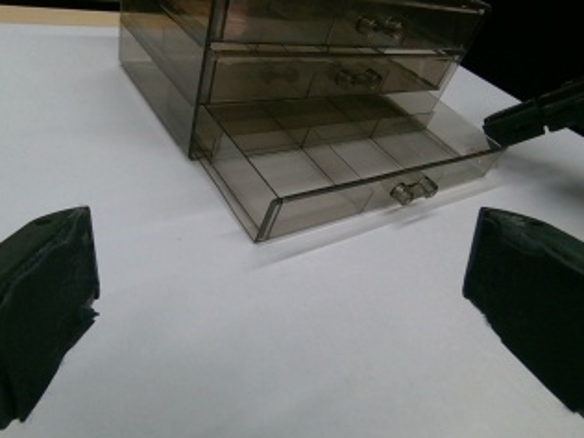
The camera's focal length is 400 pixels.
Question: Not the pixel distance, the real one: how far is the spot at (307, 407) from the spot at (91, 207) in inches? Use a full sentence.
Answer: Taking depth into account, the spot at (307, 407) and the spot at (91, 207) are 5.3 in apart.

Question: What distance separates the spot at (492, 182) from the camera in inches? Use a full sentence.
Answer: The spot at (492, 182) appears at a camera distance of 13.5 in.

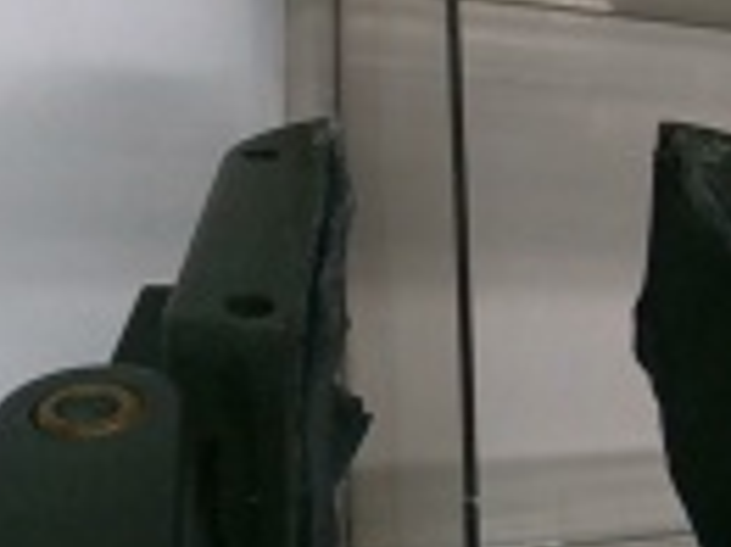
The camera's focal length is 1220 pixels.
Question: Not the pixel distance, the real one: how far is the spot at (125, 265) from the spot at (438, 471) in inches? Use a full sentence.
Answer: Taking depth into account, the spot at (125, 265) and the spot at (438, 471) are 1.6 in apart.

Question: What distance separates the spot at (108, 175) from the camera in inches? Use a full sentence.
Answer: The spot at (108, 175) appears at a camera distance of 4.9 in.

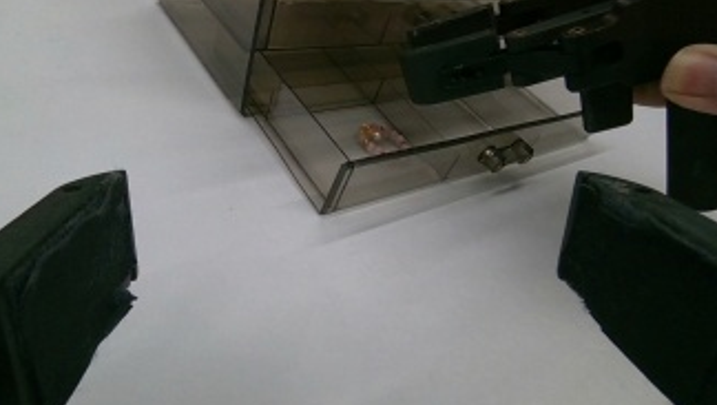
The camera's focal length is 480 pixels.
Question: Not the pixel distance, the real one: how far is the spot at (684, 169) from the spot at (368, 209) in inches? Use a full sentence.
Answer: Taking depth into account, the spot at (684, 169) and the spot at (368, 209) are 5.3 in apart.

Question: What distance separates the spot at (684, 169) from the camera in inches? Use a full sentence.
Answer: The spot at (684, 169) appears at a camera distance of 8.4 in.

